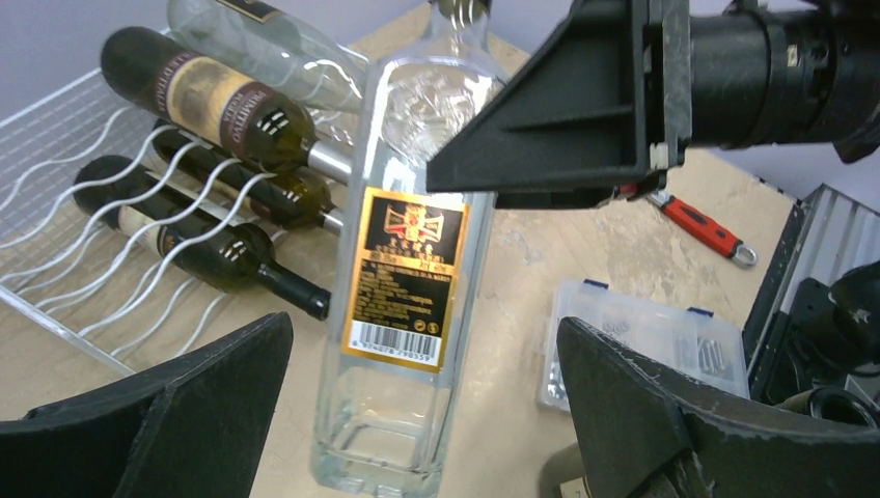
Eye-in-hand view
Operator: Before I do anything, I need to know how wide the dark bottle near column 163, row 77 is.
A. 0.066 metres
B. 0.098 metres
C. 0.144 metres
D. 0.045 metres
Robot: A. 0.066 metres
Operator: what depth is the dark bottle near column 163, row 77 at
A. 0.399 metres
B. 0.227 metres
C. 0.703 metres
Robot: A. 0.399 metres
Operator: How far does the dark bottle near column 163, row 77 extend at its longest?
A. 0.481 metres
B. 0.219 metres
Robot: B. 0.219 metres
